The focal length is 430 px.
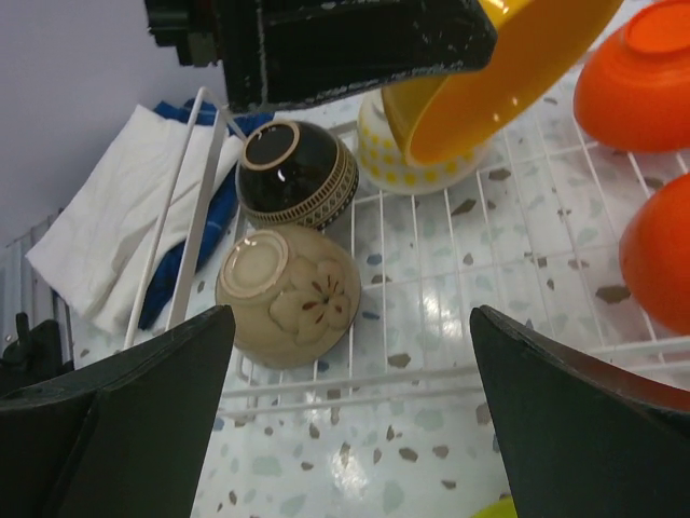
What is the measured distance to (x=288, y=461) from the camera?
321 millimetres

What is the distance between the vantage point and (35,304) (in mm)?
517

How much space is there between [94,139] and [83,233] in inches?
5.78

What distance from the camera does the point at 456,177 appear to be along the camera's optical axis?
1.072ft

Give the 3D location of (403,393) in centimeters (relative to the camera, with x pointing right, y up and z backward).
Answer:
(3.7, -9.5, -31.5)

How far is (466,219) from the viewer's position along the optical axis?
36.8 cm

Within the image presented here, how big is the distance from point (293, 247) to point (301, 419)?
14.2 cm

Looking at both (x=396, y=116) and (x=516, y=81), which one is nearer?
(x=396, y=116)

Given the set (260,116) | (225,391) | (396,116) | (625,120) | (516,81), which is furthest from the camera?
(260,116)

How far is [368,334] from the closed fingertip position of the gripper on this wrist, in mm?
203

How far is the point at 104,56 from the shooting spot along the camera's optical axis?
0.501 m

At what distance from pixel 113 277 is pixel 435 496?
35.8 cm

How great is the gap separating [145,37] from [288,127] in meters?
0.304

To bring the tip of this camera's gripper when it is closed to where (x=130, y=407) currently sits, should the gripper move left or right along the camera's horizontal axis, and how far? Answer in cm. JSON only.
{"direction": "left", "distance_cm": 4.2}

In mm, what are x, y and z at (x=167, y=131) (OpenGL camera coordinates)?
(-229, 166, -520)

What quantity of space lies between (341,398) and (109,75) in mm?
484

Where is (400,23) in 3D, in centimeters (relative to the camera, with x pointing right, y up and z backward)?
(1.3, 6.6, -11.5)

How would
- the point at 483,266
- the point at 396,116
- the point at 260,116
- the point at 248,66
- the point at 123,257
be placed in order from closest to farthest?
the point at 248,66
the point at 396,116
the point at 483,266
the point at 123,257
the point at 260,116

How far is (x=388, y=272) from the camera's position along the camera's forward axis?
37.0 centimetres

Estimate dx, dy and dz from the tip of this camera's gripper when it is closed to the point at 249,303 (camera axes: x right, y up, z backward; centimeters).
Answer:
(-6.6, -0.7, -12.5)

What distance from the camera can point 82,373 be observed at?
3.43 inches

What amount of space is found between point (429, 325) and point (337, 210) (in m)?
0.119

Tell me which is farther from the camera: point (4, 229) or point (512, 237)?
point (4, 229)

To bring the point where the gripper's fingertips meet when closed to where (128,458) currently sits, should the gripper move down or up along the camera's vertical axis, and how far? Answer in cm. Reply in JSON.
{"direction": "down", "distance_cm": 1.9}

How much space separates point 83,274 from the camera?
0.449 metres

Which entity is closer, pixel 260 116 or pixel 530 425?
pixel 530 425

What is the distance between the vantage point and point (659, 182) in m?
0.324
